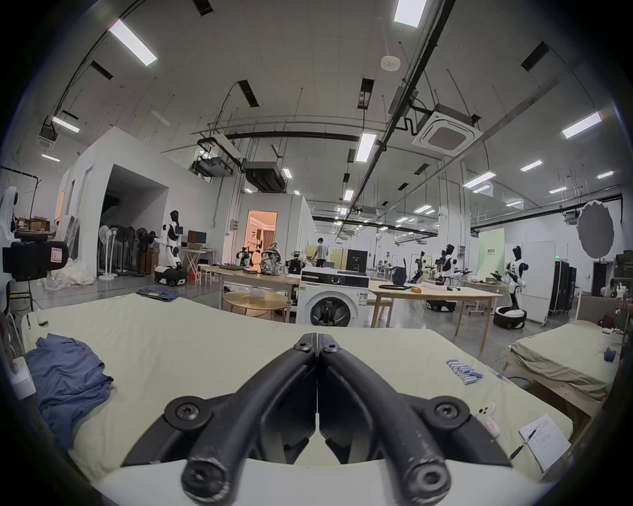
From the viewpoint of this photo, the spot at pixel (288,106) is 4.54 m away.
The distance separating the spot at pixel (327,299) and the spot at pixel (288,106) is roughly 5.77 m.
Out of the spot at pixel (340,187) and the spot at pixel (317,147), the one further from the camera is the spot at pixel (340,187).
Taking depth into account, the spot at pixel (212,325) and the spot at pixel (317,147) are 7.65 m apart.
From the viewpoint of this photo, the spot at pixel (327,299) is 1.56 m away.
Between the spot at pixel (363,214) and the spot at pixel (212,325), the one lying at greater depth is the spot at pixel (363,214).
